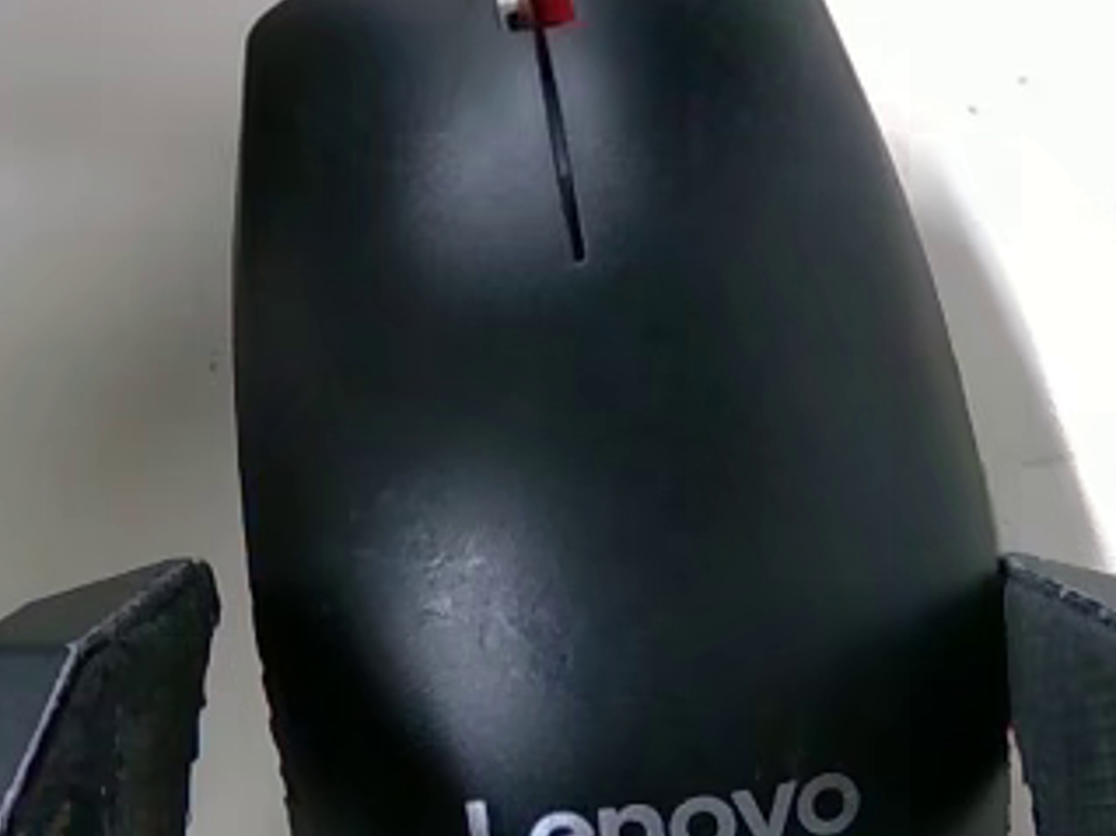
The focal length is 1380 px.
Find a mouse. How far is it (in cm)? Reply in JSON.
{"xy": [620, 543], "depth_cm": 9.6}
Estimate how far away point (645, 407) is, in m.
0.100
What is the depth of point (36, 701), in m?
0.072
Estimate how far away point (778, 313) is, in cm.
10.6
